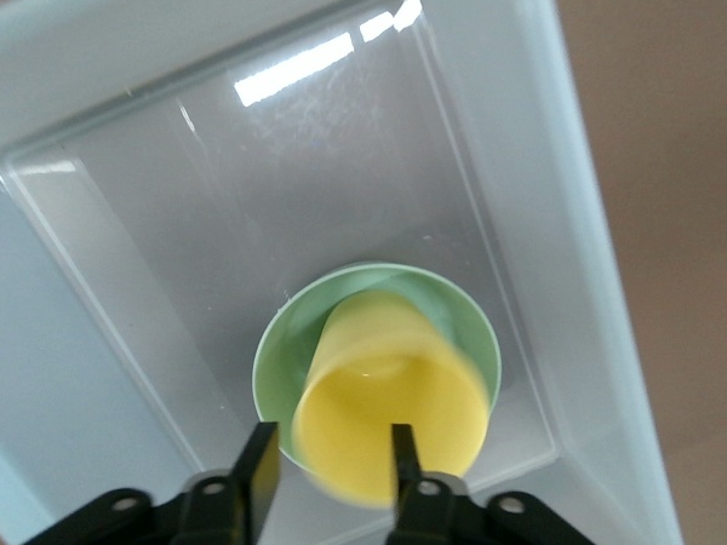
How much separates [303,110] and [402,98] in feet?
0.163

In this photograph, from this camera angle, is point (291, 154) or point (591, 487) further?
point (591, 487)

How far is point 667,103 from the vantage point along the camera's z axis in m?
0.243

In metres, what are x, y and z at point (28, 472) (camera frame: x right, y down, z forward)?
(-0.205, 0.123, 0.285)

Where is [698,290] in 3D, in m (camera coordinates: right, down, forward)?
(0.201, 0.010, 0.279)

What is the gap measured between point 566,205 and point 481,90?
78mm

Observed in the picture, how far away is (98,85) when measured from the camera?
220 millimetres

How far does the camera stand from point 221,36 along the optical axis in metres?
0.218

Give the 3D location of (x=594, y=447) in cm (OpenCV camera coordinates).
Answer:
(15.5, 11.7, 31.2)

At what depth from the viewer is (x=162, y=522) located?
4.33 inches

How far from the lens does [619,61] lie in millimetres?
234

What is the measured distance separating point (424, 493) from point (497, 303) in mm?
175

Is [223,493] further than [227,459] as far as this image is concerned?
No

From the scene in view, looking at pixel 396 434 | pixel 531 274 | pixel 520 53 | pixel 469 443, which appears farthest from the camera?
pixel 531 274

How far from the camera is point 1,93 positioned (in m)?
0.215

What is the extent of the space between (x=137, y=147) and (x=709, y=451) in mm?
405

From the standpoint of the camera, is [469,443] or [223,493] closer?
[223,493]

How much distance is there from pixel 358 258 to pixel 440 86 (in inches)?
3.86

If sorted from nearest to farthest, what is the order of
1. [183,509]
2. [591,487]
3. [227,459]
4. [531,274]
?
[183,509], [531,274], [227,459], [591,487]

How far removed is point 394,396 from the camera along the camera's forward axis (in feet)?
0.828

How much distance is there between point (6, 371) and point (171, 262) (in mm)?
117

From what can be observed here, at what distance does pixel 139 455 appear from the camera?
288mm

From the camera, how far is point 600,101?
239 mm
